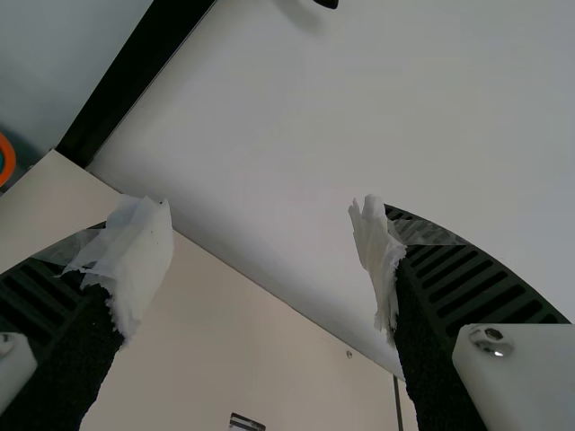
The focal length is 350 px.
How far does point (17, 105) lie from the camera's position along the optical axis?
1.522 ft

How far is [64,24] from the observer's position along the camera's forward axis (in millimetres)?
390

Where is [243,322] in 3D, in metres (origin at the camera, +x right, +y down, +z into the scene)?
(-0.069, 0.175, 0.541)

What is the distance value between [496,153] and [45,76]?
573 millimetres

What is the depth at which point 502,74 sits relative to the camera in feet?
1.234

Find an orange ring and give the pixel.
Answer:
(8,160)

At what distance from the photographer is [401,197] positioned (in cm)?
49.6

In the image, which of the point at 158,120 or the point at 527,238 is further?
the point at 527,238

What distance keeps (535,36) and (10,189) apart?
58.6 centimetres

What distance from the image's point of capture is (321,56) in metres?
0.383

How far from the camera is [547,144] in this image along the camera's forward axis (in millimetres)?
419

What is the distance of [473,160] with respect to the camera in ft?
1.461

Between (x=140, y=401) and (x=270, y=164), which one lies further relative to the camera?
(x=270, y=164)

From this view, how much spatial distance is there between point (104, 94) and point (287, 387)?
1.583ft

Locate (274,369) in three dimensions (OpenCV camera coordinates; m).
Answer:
(-0.020, 0.249, 0.545)

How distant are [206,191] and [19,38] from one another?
0.935 ft

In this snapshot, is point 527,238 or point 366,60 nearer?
point 366,60

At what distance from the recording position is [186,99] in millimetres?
432
